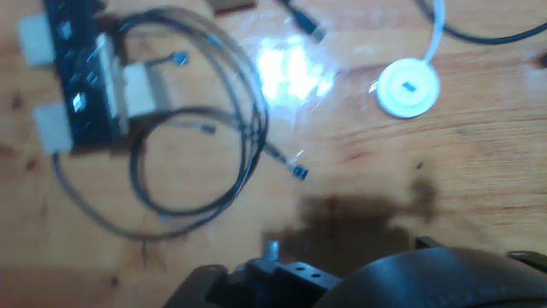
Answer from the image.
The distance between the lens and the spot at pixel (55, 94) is 44 cm.
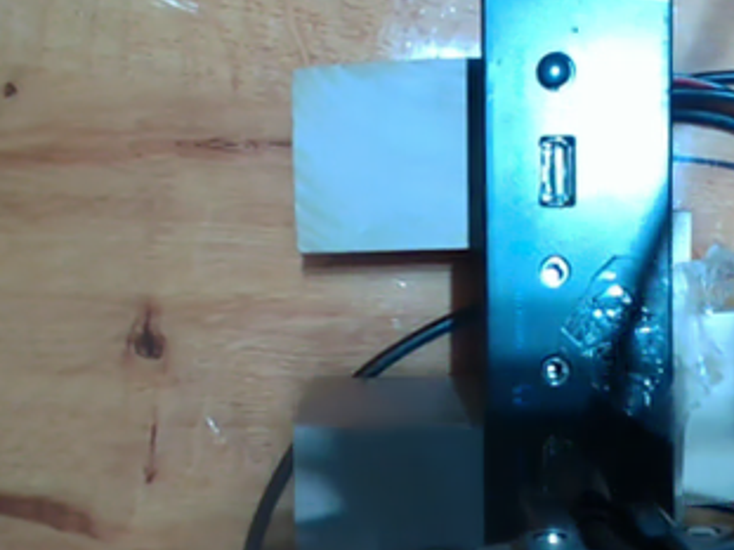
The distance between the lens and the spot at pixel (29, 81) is 33 cm.
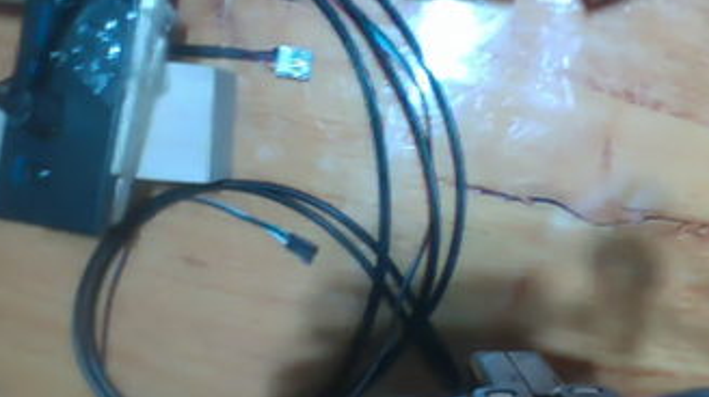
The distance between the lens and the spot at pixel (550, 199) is 43 cm.
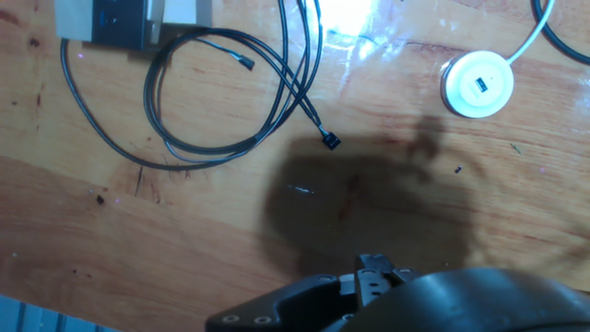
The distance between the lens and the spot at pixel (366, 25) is 39 cm.
